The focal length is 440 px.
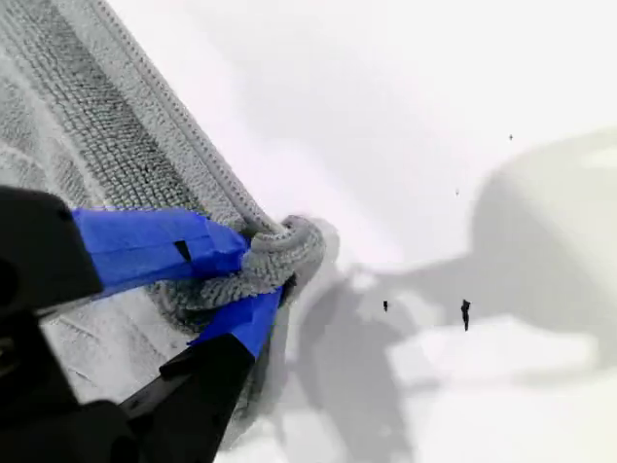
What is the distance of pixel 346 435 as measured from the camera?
161mm

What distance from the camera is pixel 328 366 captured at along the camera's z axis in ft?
0.500

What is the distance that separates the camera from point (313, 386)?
0.519 ft

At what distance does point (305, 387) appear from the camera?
0.524 ft

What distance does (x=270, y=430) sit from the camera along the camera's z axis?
6.70 inches

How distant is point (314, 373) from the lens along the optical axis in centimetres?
15.6

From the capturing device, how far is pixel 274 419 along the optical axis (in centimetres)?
16.7

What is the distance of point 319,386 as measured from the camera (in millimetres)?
157

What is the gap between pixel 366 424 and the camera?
156mm
